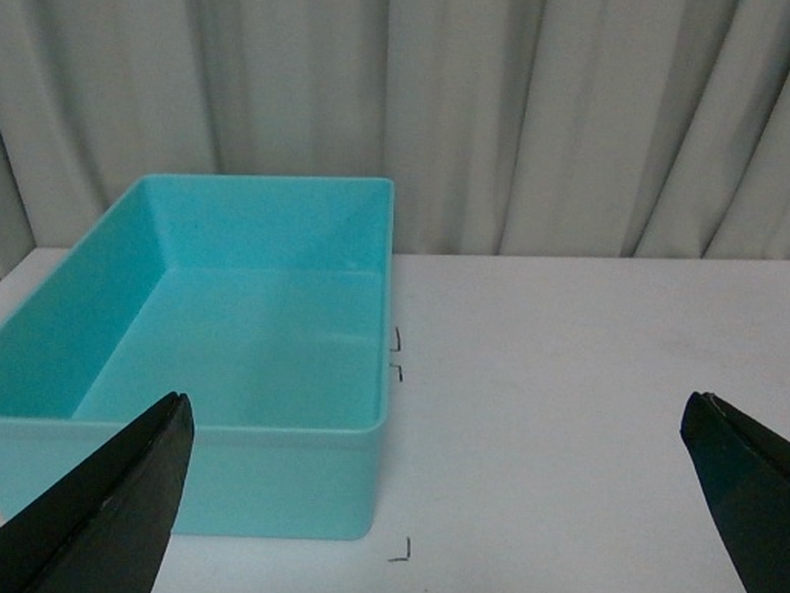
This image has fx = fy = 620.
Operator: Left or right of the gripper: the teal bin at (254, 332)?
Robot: Left.
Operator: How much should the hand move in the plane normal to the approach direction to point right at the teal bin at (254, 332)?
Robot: 112 mm left, 243 mm down.
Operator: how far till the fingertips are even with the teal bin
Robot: 354 mm.
